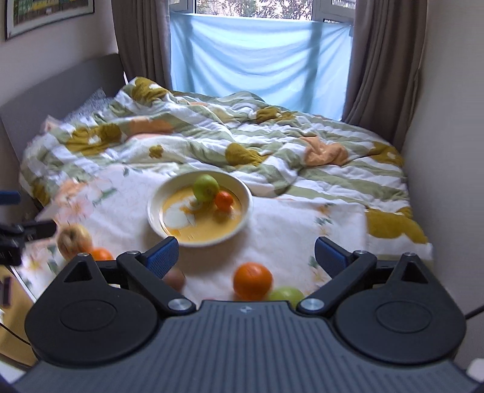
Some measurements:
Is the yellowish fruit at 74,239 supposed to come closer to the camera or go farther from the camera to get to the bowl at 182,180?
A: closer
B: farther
B
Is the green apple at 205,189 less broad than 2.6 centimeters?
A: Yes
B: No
B
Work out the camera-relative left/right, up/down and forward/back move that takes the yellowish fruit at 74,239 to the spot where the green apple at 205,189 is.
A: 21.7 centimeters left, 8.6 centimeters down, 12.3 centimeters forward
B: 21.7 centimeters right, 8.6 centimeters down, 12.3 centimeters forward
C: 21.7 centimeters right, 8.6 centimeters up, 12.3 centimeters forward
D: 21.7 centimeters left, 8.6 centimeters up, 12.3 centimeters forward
C
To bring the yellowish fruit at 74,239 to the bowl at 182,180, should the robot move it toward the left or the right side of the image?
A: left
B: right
B
